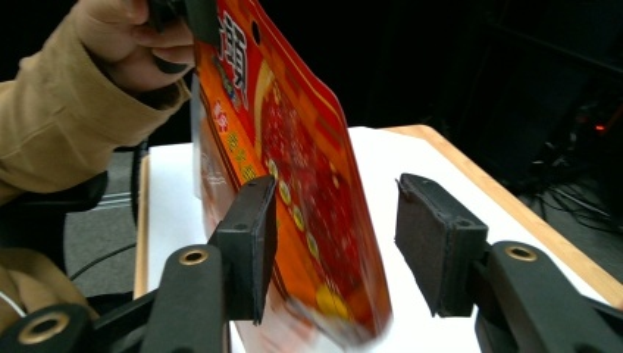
Give me the range from the camera to the surface at x=495, y=138. Roughly is fine.
~154 centimeters
checking depth order, the surface at x=548, y=24 or the surface at x=212, y=61 nearer the camera?
the surface at x=212, y=61
depth from camera for the surface at x=556, y=69
Roughly is fine.
~129 centimeters
